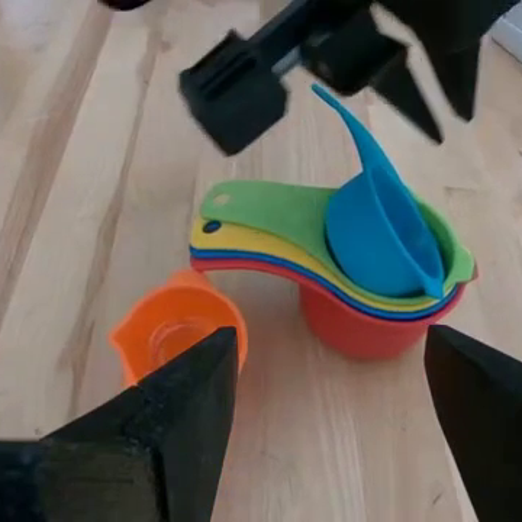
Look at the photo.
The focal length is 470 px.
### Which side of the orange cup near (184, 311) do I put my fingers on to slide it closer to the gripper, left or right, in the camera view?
Left

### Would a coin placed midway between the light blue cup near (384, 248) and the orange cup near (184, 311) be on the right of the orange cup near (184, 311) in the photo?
Yes

